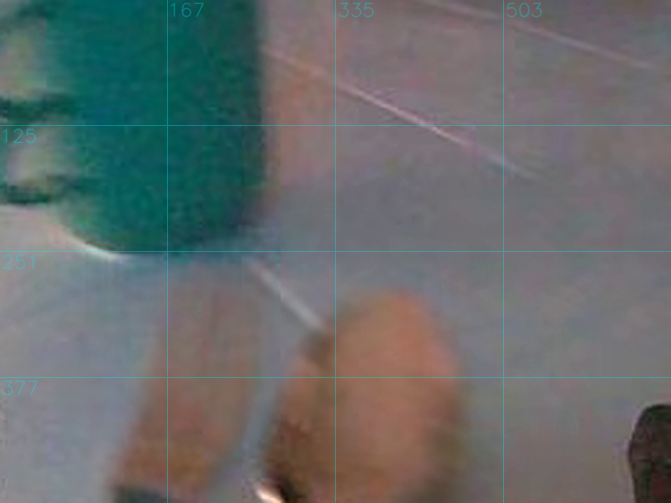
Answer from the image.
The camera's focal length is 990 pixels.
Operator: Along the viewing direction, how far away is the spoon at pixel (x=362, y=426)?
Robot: Maybe 19.7 centimetres.
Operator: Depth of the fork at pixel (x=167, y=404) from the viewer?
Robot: Around 23.1 centimetres.
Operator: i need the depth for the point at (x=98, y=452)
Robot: Maybe 21.5 centimetres.
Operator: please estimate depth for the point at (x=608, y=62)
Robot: The camera is 44.4 centimetres from the point at (x=608, y=62).
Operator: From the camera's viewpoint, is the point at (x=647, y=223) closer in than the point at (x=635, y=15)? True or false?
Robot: True
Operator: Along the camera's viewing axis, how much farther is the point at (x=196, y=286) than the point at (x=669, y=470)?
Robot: Looks like 18.6 centimetres.
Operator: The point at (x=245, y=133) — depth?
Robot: Looks like 29.1 centimetres.
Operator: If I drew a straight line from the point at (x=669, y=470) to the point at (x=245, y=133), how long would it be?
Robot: 20.9 centimetres or so.
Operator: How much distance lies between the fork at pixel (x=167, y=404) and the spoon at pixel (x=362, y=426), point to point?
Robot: About 5.7 centimetres.
